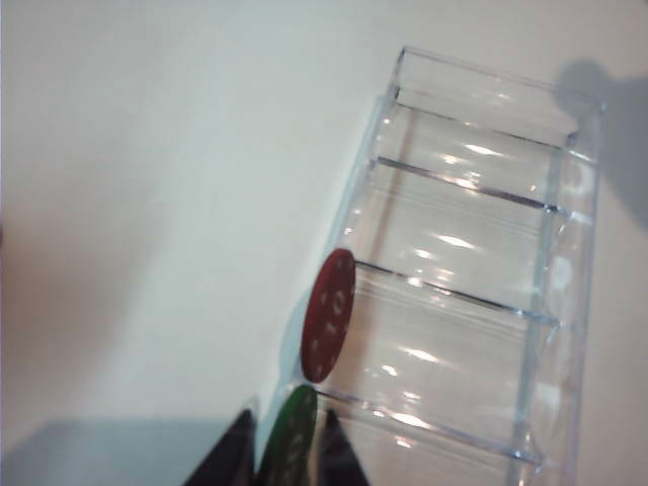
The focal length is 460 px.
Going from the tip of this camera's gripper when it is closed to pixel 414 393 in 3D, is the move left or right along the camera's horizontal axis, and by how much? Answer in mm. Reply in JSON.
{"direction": "right", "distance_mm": 35}

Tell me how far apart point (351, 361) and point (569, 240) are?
9.1cm

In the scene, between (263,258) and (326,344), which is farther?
(263,258)

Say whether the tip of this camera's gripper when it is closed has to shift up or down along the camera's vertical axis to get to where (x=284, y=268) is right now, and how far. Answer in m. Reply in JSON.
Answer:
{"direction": "up", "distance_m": 0.029}

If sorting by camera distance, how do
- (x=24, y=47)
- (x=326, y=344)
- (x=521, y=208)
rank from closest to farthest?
(x=326, y=344) < (x=521, y=208) < (x=24, y=47)

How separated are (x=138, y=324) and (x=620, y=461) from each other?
0.154 m

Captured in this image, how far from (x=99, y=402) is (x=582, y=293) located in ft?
0.525

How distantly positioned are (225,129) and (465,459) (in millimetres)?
143

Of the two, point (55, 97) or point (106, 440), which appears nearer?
point (106, 440)

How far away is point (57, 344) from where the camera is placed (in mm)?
145

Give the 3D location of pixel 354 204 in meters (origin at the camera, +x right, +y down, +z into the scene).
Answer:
(0.008, -0.015, 0.169)

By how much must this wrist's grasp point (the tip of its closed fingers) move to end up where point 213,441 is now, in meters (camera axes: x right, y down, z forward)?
(-0.026, 0.020, 0.040)

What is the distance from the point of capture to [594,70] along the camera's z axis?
0.662 feet

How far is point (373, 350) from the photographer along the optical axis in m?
0.148

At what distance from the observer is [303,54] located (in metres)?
0.198

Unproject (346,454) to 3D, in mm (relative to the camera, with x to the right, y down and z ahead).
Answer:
(3, 37, 82)

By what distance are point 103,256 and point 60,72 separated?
0.087 meters

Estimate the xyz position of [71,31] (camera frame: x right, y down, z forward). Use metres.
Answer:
(-0.112, -0.091, 0.197)

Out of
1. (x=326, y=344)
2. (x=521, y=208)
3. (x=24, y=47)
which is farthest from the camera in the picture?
(x=24, y=47)

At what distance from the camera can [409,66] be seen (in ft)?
0.650

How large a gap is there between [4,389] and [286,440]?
3.72 inches

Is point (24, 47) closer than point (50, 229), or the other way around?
point (50, 229)

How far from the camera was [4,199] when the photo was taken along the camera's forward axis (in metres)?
0.164

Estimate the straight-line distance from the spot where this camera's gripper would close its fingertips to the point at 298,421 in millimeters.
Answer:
17

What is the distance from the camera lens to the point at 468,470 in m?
0.135

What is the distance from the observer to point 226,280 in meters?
0.155

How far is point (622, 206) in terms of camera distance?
174 mm
